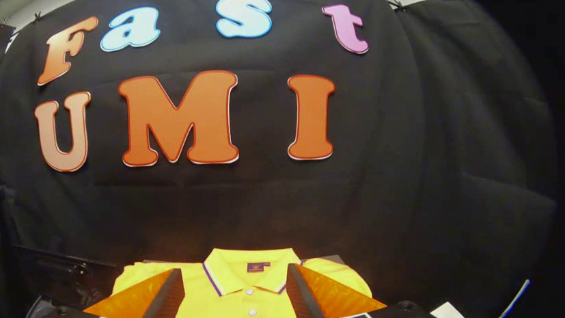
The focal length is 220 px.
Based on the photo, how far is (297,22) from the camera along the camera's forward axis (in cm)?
69.8

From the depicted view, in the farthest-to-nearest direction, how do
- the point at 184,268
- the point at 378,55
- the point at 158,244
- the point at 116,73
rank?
the point at 378,55
the point at 158,244
the point at 116,73
the point at 184,268

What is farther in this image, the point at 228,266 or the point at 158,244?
the point at 158,244

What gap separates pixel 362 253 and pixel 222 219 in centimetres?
61.7

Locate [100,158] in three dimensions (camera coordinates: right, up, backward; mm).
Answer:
(-587, 20, -555)

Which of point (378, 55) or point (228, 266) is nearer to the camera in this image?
point (228, 266)

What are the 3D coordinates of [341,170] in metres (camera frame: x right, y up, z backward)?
(0.209, -0.043, -0.775)

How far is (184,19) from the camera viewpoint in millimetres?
592

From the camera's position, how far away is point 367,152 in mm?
794

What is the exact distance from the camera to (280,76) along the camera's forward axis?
0.691 meters

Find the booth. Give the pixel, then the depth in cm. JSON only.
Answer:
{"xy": [231, 200], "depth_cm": 68.6}

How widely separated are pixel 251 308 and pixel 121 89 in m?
0.751

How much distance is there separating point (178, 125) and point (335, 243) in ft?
2.440

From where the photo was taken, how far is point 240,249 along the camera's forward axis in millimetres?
713

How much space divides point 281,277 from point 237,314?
9.3cm

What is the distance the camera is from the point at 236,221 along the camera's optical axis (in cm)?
69.8

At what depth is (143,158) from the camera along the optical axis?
1.949 ft

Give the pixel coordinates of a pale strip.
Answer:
(451,316)

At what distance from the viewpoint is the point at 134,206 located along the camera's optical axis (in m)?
0.604
